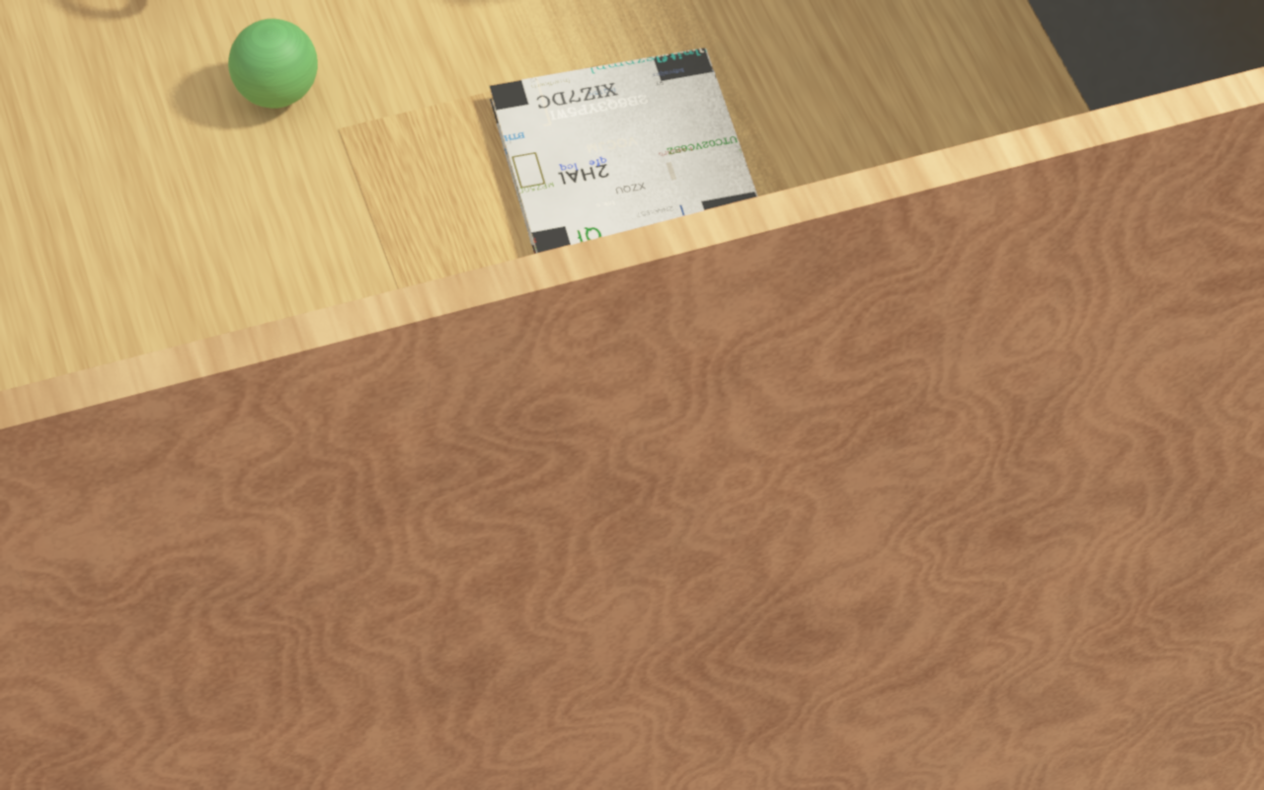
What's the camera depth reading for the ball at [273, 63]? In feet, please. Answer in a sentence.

The photo places the ball at [273, 63] at a depth of 7.1 feet.

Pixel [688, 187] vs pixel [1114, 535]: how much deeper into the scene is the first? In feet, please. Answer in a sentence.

The front-to-back separation from pixel [1114, 535] back to pixel [688, 187] is 1.4 feet.

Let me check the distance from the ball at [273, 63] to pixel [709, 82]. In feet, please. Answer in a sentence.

Taking depth into account, the ball at [273, 63] and pixel [709, 82] are 1.0 feet apart.

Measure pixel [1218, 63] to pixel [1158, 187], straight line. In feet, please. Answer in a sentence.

Pixel [1218, 63] and pixel [1158, 187] sit about 2.4 feet from each other.

